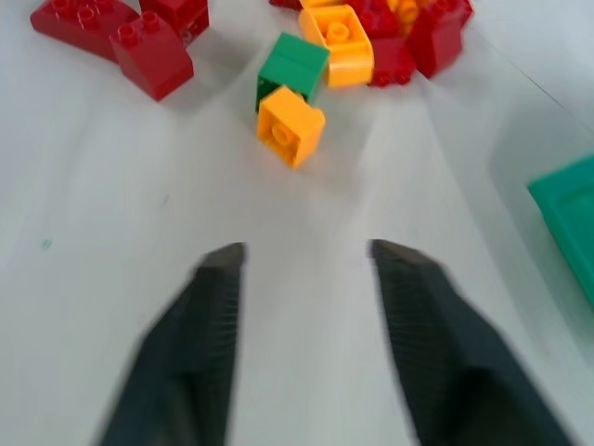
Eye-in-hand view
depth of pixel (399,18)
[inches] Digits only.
9.0
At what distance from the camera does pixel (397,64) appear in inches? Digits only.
8.6
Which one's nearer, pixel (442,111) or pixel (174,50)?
pixel (174,50)
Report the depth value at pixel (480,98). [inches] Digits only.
9.5
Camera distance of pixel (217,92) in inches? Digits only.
8.4
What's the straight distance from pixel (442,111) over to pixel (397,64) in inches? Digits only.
1.7
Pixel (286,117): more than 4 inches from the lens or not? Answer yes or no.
Yes.
